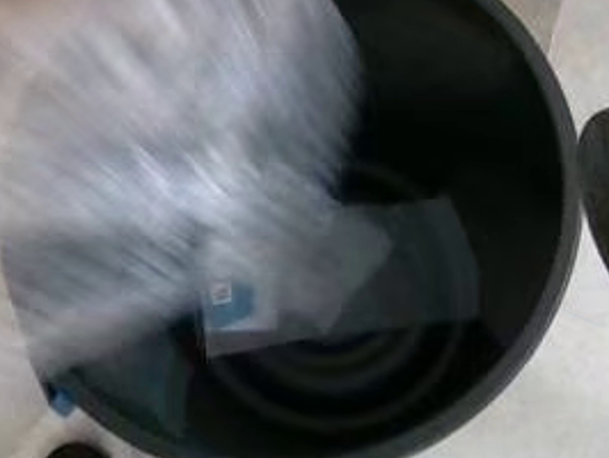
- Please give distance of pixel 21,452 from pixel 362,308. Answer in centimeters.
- 29.0 cm
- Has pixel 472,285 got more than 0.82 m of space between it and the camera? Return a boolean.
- false
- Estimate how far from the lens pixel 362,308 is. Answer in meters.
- 0.675 m
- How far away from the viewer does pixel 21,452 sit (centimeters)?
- 72.4 cm
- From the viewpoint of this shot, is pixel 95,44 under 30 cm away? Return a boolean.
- false
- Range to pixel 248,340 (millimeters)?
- 672 mm
